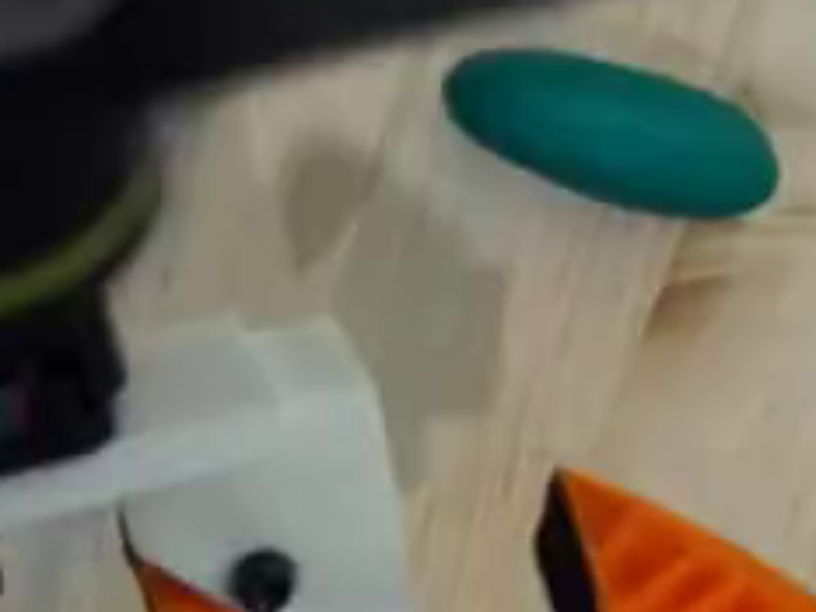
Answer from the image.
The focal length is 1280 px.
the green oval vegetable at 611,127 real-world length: 9 centimeters
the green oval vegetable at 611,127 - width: 3 centimeters
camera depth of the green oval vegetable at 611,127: 32 centimeters
